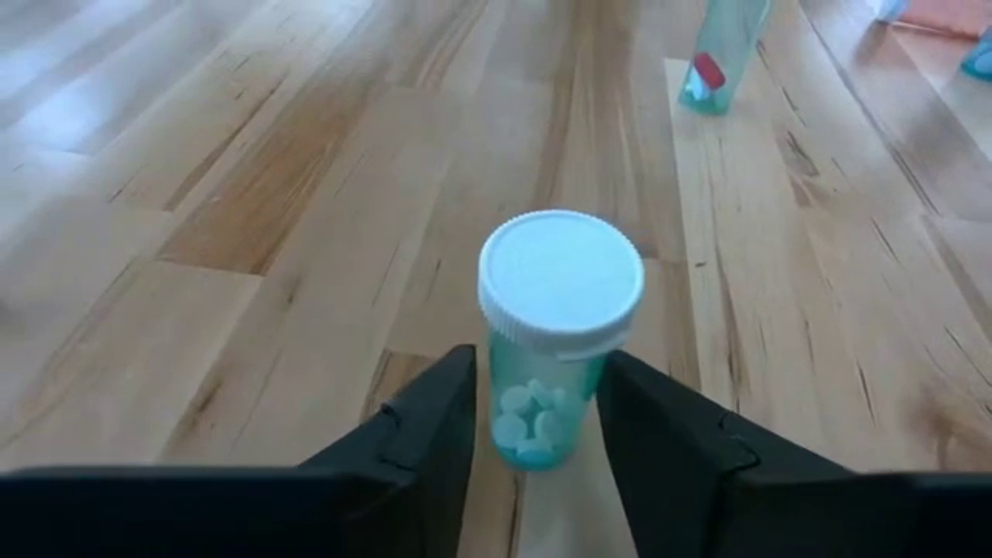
**Determine the physical width of the white cap seen at (560,262). Answer in meters.**
around 0.026 metres

